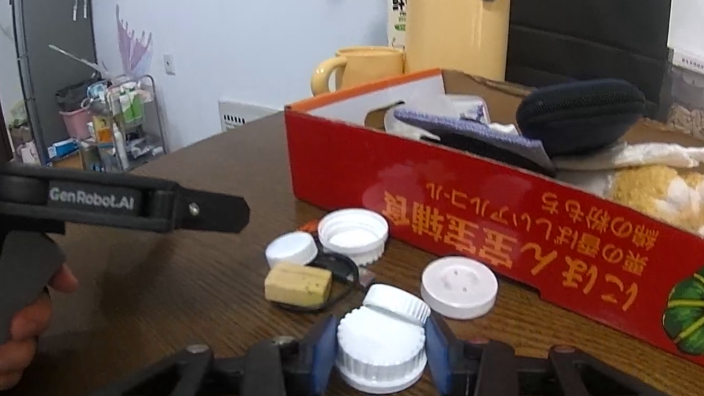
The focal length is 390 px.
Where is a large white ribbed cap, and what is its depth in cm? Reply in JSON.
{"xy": [380, 339], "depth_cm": 13.0}
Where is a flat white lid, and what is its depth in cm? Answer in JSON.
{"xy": [459, 286], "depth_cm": 19.9}
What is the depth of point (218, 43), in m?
1.104
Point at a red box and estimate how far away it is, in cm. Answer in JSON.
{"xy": [486, 214], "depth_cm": 19.7}
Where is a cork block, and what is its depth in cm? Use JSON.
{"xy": [298, 286], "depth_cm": 19.2}
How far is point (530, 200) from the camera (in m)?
0.177
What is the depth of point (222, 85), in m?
1.182
